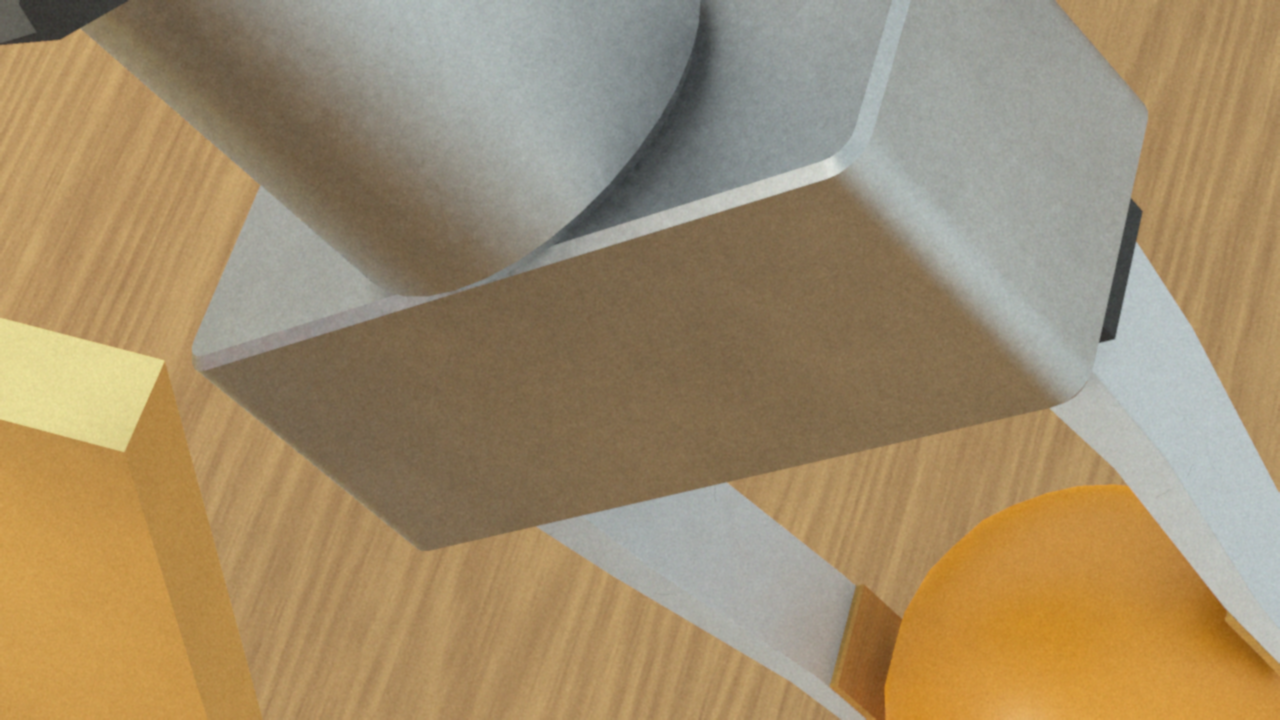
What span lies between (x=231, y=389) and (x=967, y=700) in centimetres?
13.0

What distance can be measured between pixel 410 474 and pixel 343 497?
123.1 centimetres

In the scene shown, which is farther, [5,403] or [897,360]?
[5,403]

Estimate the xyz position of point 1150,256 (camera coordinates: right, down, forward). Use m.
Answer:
(0.303, -0.062, 1.768)

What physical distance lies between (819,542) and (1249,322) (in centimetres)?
29.5

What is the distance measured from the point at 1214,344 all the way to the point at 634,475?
4.375 feet

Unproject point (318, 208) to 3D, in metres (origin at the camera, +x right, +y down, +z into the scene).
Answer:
(-0.044, -0.021, 0.404)

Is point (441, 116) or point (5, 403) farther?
point (5, 403)

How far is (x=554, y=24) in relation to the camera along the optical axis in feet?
1.28

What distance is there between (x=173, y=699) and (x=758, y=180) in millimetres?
288

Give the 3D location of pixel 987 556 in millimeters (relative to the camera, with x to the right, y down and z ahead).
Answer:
(58, 33, 496)

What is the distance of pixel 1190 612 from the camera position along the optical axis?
0.48 m

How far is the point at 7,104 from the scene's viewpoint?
1829 mm

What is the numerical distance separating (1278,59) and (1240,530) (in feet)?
4.71

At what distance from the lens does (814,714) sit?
1.62 m

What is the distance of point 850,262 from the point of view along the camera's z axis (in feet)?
1.27

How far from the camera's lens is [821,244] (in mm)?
387

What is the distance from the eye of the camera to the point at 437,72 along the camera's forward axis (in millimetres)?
384

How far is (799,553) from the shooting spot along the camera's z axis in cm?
52.3

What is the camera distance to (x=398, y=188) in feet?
1.30

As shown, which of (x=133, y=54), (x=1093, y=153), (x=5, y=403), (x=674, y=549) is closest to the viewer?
(x=133, y=54)

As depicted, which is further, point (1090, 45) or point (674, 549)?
point (674, 549)

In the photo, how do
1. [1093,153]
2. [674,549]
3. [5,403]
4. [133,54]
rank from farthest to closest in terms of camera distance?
1. [5,403]
2. [674,549]
3. [1093,153]
4. [133,54]
